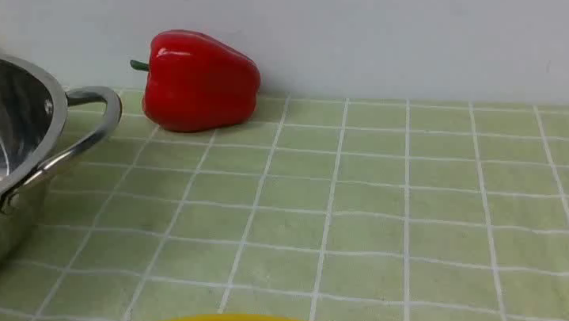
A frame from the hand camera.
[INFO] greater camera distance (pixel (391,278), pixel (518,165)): Pixel (518,165)
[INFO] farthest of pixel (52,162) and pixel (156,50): Pixel (156,50)
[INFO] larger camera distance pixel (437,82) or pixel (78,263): Pixel (437,82)
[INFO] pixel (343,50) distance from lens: 571 mm
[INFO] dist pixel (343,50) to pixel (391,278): 235 mm
